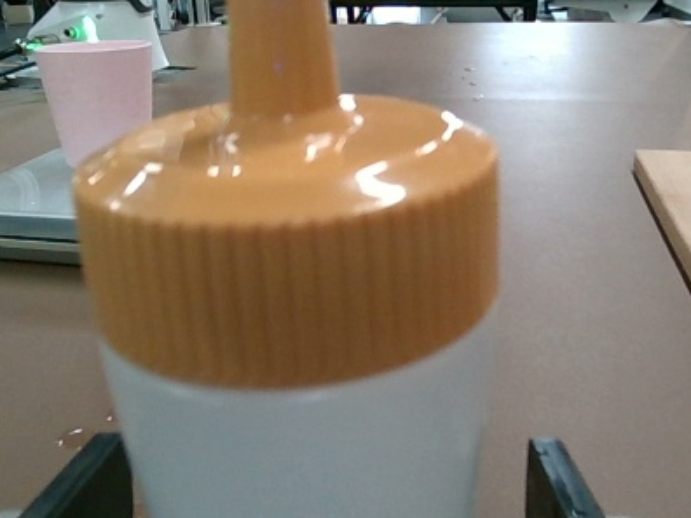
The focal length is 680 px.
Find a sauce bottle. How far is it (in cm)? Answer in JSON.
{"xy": [297, 360], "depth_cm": 8.2}
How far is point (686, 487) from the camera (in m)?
0.240
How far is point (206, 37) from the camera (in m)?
1.406
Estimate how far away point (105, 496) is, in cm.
13.6
